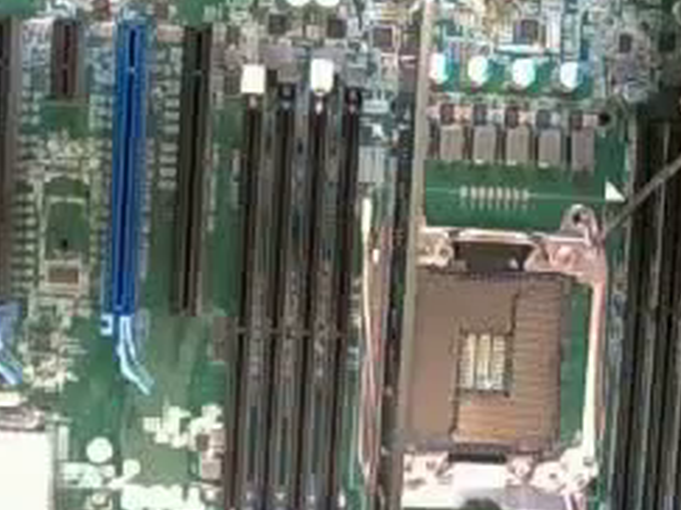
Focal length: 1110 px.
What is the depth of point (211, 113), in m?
0.345
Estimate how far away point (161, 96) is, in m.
0.346
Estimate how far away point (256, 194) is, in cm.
34.6
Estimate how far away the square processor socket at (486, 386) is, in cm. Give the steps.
True size ≈ 5.9 cm
Endpoints: (482, 459), (494, 274)
Size in pixels = √((494 − 482)² + (459 − 274)²) = 185 px
Depth = focal length × true size ÷ size in pixels = 1110 × 5.9 ÷ 185 = 35.4 cm
